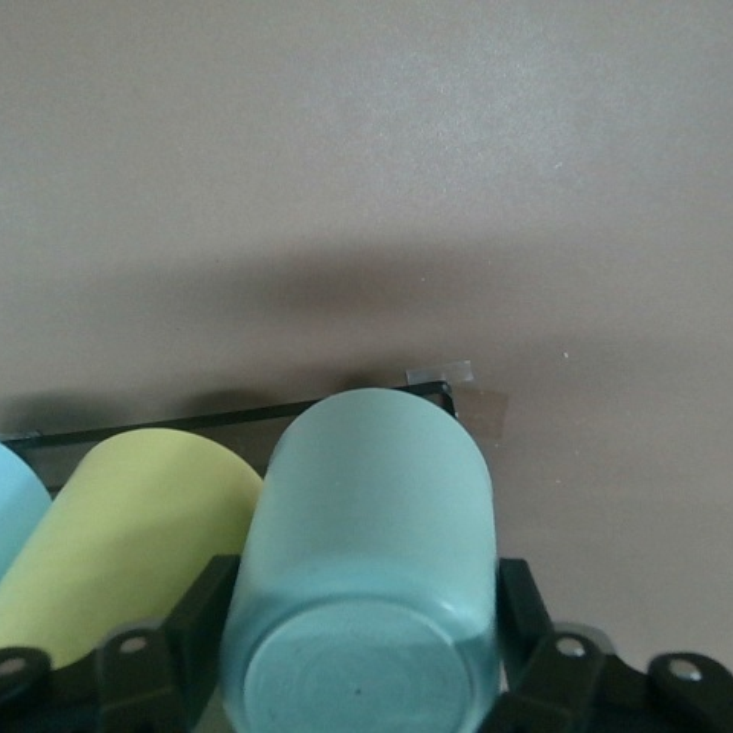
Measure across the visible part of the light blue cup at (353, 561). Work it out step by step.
Real size ≈ 5.9 cm
Edge pixels: (243, 561), (495, 561)
Apparent size = 495 - 243 = 252 px
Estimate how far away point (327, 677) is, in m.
0.12
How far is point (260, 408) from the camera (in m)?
0.28
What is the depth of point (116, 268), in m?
0.26
